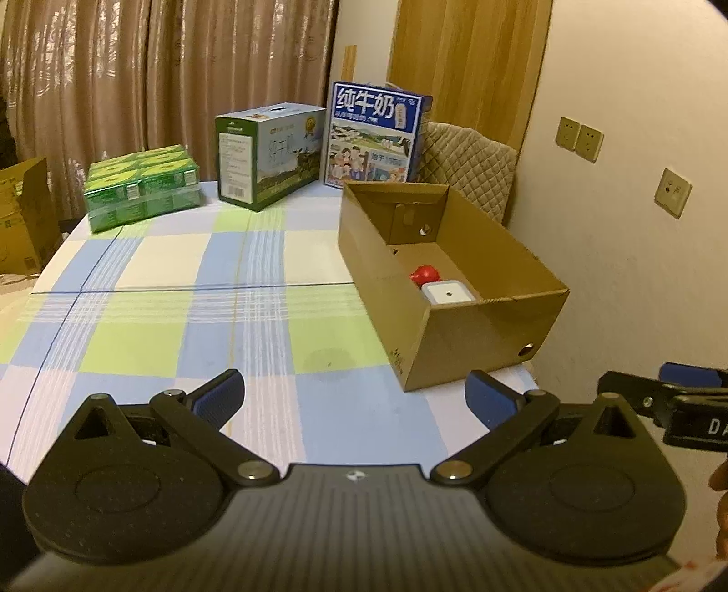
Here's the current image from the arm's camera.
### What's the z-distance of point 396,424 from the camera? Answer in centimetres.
35.4

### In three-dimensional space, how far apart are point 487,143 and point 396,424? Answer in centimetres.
86.6

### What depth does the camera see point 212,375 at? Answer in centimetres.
36.6

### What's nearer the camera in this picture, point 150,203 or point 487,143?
point 150,203

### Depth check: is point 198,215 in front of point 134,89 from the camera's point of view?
Yes

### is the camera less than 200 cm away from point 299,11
Yes

